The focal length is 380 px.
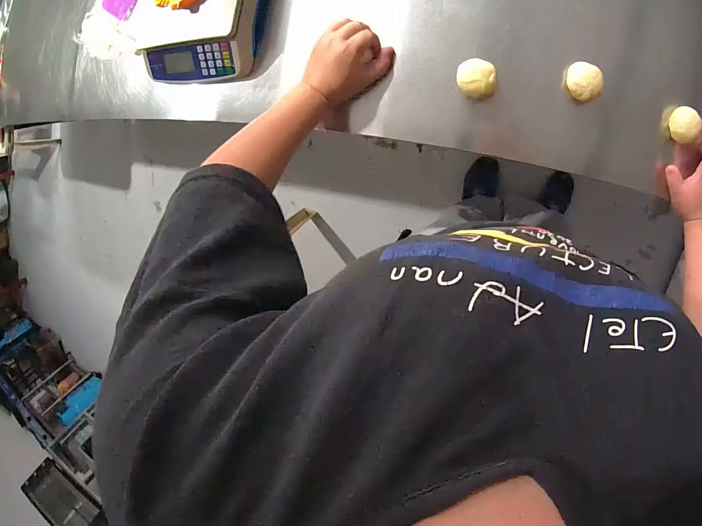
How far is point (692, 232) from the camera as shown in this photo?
1.025 ft

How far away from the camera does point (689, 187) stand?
0.998ft

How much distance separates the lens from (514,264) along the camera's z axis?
0.619ft

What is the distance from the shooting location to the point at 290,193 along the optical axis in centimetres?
143.0

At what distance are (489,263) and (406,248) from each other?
45 mm

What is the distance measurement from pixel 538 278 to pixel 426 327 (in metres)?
0.073

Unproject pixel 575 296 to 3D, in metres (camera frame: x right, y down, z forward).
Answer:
(0.124, 0.021, 0.182)

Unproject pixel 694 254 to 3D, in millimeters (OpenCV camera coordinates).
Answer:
(395, -4, 301)

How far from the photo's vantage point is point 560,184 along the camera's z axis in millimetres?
1063

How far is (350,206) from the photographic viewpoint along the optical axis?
1.337m

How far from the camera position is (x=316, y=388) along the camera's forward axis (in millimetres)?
152

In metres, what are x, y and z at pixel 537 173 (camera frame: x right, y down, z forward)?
(0.583, -0.286, 1.061)

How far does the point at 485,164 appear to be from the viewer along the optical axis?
123.6 cm

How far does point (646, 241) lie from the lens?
1.065 m

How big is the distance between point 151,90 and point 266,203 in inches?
17.21

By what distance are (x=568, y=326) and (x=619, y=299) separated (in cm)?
3.8
